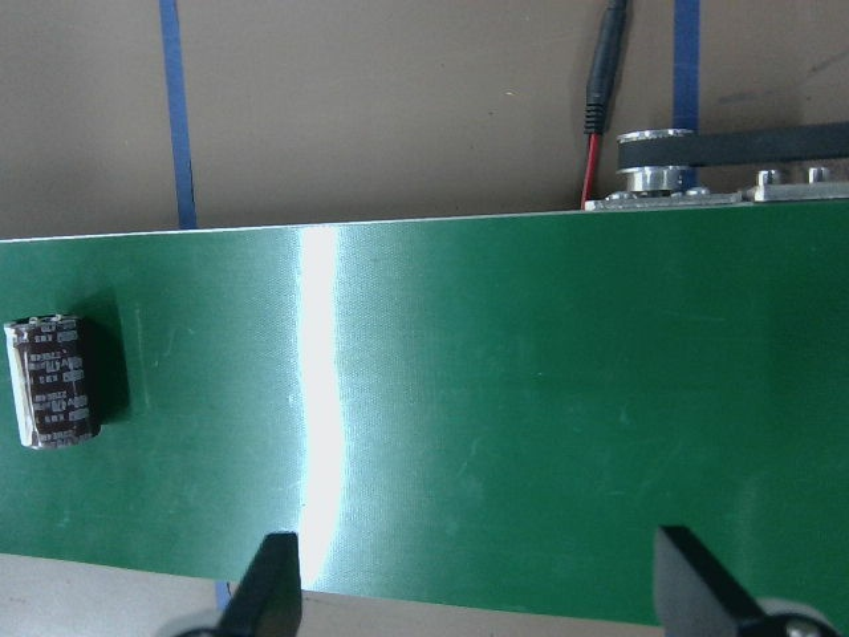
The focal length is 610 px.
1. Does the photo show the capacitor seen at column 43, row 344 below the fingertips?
No.
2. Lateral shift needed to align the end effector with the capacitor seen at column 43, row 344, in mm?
171 mm to the left, more or less.
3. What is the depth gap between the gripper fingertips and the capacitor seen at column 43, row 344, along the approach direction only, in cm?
Looks like 10 cm.
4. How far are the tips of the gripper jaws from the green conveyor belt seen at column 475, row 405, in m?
Approximately 0.08 m.
